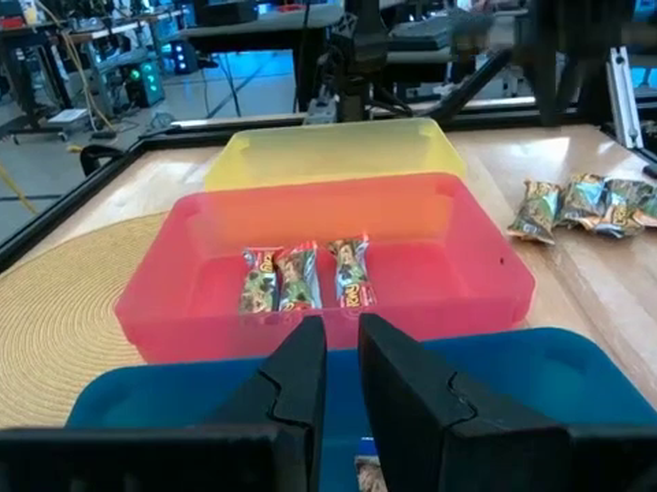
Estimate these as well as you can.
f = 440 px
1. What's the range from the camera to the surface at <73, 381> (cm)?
About 30.6 centimetres.
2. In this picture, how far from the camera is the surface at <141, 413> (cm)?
About 21.8 centimetres.
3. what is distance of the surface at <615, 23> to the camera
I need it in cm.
About 35.7 centimetres.
